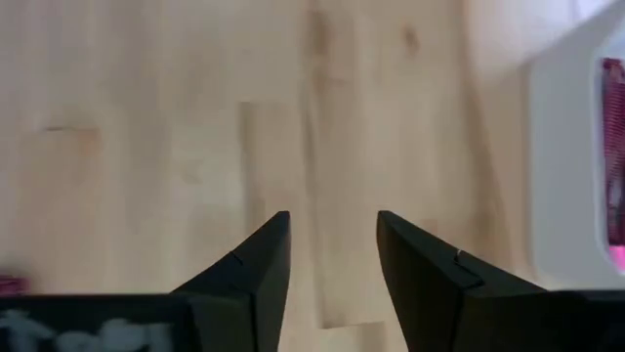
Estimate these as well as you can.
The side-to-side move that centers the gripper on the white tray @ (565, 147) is 15.5cm right.
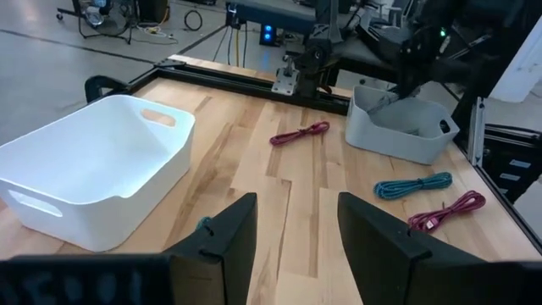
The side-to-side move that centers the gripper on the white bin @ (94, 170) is 26.1cm left.
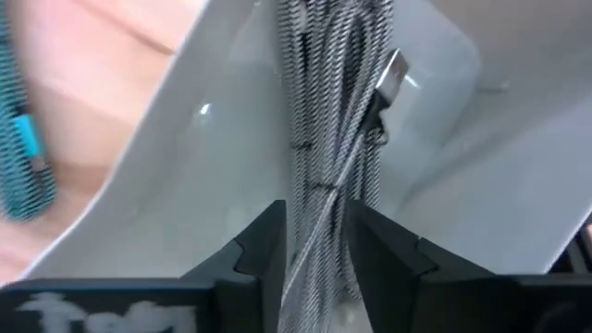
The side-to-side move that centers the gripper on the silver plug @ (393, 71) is 3.5cm right.
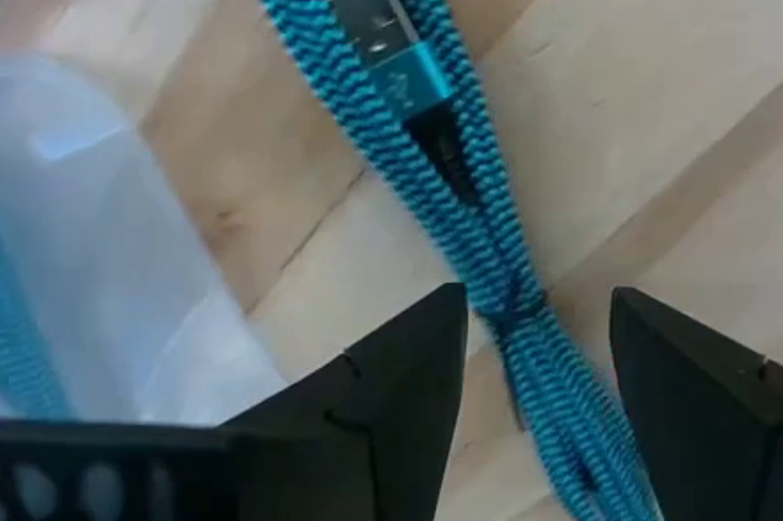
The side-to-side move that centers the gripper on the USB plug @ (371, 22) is 2.6cm left.
